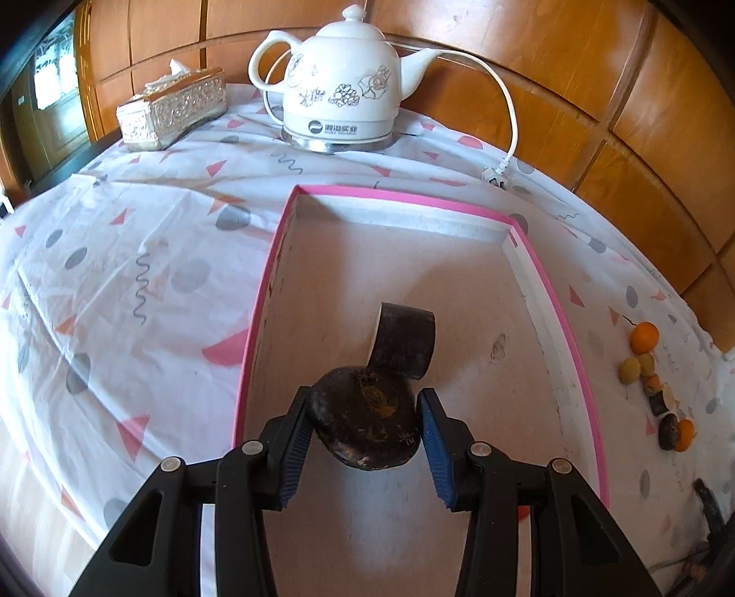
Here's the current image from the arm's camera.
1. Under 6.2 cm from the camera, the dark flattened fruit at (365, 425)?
No
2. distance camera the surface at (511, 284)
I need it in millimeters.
About 200 mm
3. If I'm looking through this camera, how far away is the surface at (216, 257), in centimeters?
About 17.6 cm
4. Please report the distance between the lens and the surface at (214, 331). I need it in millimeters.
About 147 mm
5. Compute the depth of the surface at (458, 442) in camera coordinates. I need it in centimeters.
About 7.7 cm
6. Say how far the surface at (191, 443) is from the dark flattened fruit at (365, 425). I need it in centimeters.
About 9.0 cm
